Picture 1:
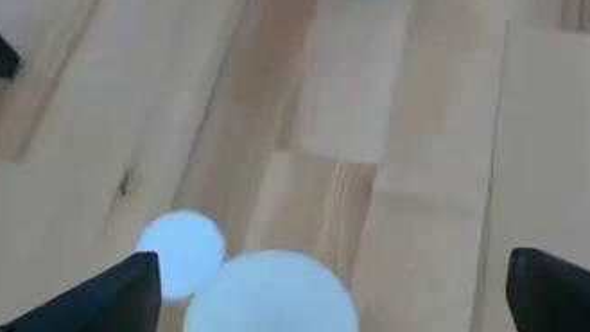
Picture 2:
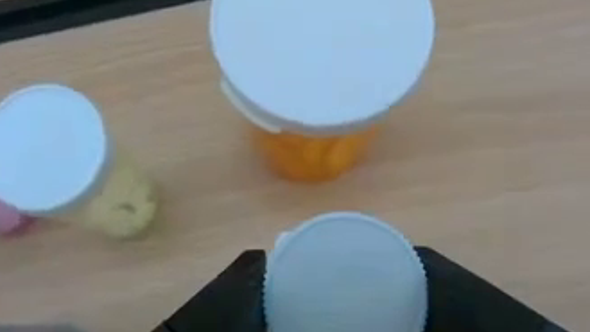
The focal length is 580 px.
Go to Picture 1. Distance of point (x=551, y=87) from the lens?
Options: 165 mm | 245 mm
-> 245 mm
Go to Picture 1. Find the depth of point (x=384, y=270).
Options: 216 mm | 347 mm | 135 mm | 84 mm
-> 216 mm
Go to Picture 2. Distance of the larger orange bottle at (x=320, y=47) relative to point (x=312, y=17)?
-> 7 mm
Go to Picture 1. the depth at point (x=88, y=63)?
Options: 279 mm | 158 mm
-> 279 mm
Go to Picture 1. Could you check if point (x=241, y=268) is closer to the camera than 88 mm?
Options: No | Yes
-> No
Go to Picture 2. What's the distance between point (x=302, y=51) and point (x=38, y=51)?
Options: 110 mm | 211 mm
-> 110 mm
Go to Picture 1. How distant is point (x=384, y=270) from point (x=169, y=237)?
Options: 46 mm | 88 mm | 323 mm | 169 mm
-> 88 mm
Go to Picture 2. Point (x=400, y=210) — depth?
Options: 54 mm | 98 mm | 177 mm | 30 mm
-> 177 mm
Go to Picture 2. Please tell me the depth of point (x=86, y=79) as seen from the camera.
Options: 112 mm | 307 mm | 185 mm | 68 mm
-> 185 mm
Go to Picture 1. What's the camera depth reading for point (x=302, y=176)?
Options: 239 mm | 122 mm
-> 239 mm
